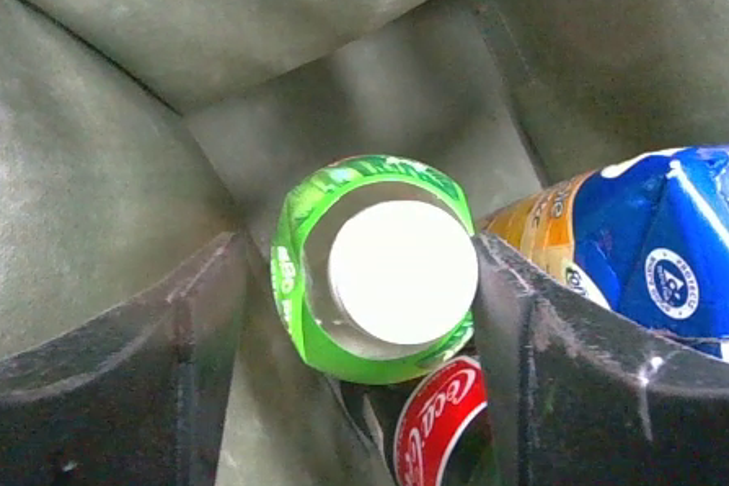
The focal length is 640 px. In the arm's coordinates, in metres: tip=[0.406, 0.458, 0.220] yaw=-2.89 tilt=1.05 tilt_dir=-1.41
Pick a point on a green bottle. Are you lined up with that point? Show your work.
Green bottle: pixel (375, 282)
Where the gripper would land if it went straight down: (356, 244)
Gap right in the picture ≈ 0.000 m
Gap up in the picture ≈ -0.008 m
Picture right, in the arm's axes = (cos(yaw), sin(yaw)) = (cos(-2.89), sin(-2.89)) = (-0.969, -0.249)
Picture up, in the arm's axes = (-sin(yaw), cos(yaw)) = (0.249, -0.969)
Move = gap right · picture right + gap up · picture up = 0.000 · (-0.969, -0.249) + (-0.008) · (0.249, -0.969) = (-0.002, 0.008) m
Goal = tip + move = (0.406, 0.458) + (-0.002, 0.008) = (0.404, 0.466) m
Length of the move = √((-0.002)² + 0.008²) = 0.008 m
Lined up (within 0.02 m)? 0.008 < 0.02, so yes
